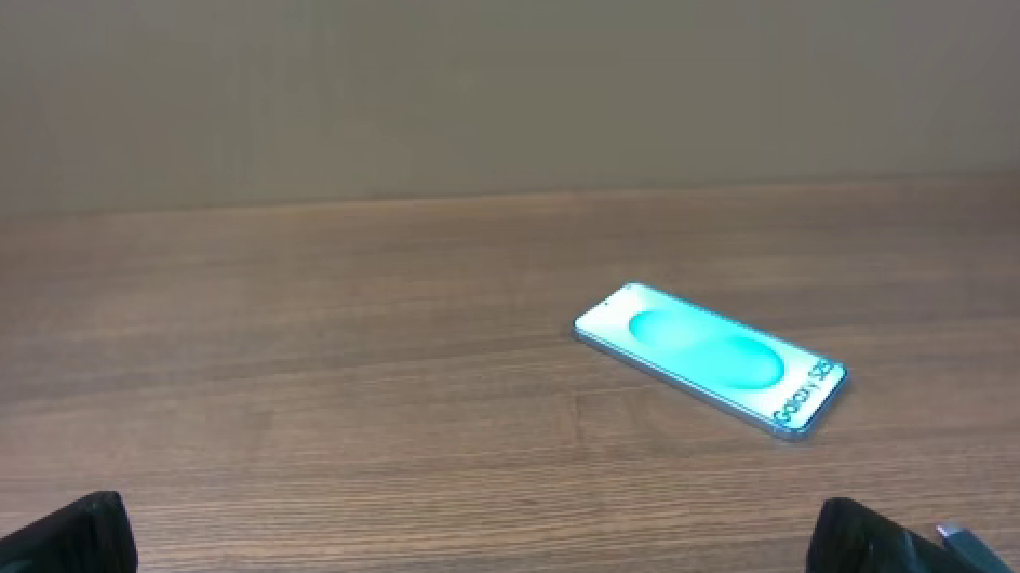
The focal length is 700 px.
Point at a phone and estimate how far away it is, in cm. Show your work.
Position in the image: (729, 364)
Opposite edges: (590, 311), (826, 406)
Span in pixels = √((826 - 590)² + (406 - 311)²) = 254 px
Real span ≈ 14.4 cm
Distance = focal length × real span / span in pixels = 700 × 14.4 / 254 = 39.7 cm
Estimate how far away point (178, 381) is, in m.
0.402
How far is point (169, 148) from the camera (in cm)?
58.2
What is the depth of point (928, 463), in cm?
33.5
